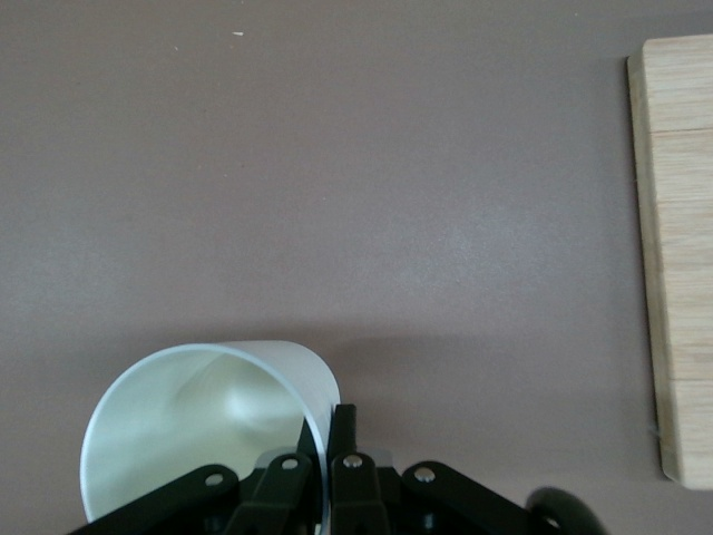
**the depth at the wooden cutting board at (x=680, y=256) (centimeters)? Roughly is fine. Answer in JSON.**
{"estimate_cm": 22}

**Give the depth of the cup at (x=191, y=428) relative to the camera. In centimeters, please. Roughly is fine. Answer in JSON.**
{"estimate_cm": 18}

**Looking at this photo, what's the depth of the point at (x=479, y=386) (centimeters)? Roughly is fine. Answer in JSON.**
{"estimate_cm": 24}

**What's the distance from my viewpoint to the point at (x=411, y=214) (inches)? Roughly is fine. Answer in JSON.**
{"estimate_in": 10}

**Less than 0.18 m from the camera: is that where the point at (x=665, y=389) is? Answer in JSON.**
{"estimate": false}

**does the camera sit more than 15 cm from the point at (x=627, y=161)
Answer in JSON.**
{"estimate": true}

